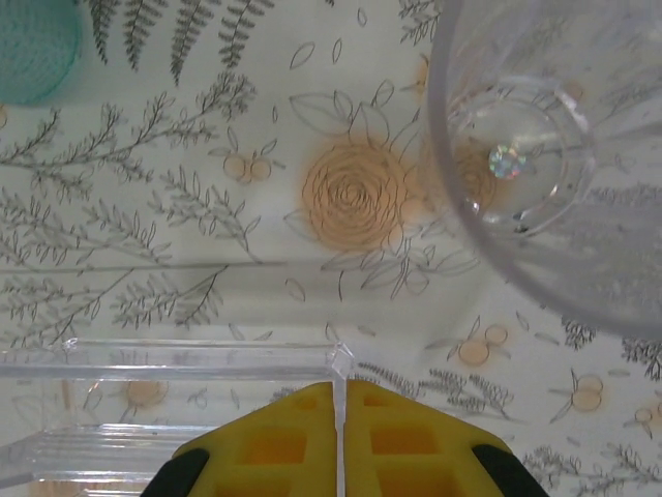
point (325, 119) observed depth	6.1 inches
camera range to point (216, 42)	6.2 inches
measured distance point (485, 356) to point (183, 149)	5.7 inches
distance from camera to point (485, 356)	6.3 inches
